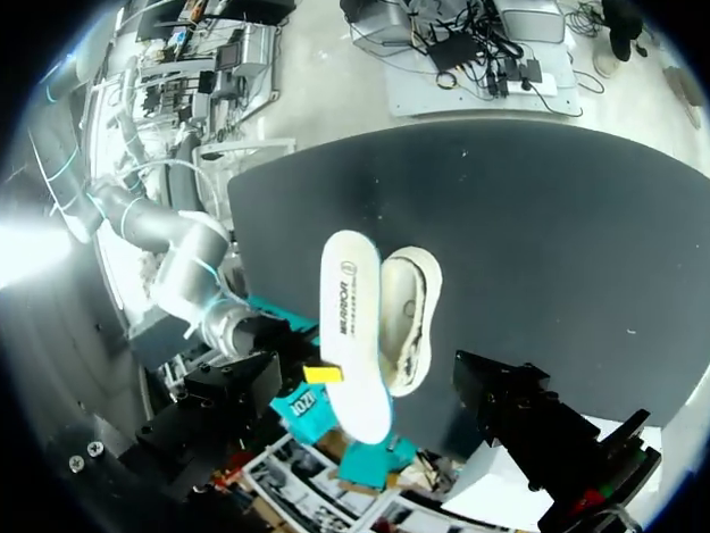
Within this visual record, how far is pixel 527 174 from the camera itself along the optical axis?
7.25 inches

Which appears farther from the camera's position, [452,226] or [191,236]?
[191,236]

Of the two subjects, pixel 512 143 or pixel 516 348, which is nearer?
pixel 512 143

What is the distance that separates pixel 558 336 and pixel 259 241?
2.138 ft

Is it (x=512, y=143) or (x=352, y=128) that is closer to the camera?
(x=512, y=143)

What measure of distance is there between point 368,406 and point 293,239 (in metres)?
0.360

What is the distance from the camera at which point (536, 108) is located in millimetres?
502

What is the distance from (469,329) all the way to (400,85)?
3.295 ft

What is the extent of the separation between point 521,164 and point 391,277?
207mm

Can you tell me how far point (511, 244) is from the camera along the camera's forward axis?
221mm

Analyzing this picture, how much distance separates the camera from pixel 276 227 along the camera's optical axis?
514 millimetres

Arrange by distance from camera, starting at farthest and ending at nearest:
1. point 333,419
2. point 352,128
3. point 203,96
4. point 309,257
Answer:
point 203,96 > point 352,128 > point 333,419 > point 309,257

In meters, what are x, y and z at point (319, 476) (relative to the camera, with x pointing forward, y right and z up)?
(1.662, -0.376, -2.054)

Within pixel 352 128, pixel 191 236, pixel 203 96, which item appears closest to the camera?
pixel 191 236

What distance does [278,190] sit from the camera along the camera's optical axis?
0.464 m

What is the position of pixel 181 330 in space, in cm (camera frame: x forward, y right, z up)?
(144.0, -134.1, -47.4)

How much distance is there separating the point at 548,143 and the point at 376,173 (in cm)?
21.9

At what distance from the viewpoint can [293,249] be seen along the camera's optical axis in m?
0.497

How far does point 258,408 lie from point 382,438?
0.206 m

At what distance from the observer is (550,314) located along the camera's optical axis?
0.682ft

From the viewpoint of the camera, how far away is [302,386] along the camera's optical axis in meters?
0.465

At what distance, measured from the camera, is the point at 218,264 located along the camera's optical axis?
36.5 cm

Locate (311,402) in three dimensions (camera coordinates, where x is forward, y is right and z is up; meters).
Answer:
(0.484, -0.103, -0.313)
